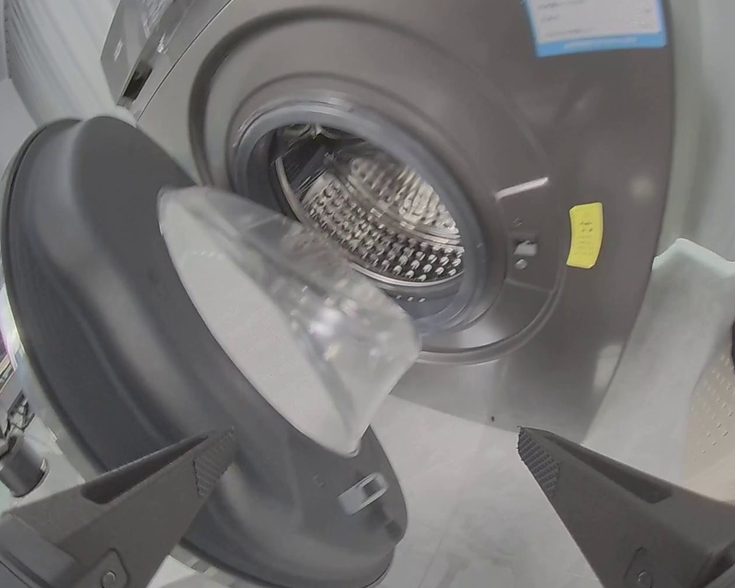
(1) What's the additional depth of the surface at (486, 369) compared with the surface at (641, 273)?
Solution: 0.206 m
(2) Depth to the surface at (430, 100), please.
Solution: 0.172 m
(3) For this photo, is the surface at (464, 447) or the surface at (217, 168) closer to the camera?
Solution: The surface at (217, 168)
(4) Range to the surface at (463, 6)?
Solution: 0.114 m
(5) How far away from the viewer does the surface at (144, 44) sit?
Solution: 0.211 m
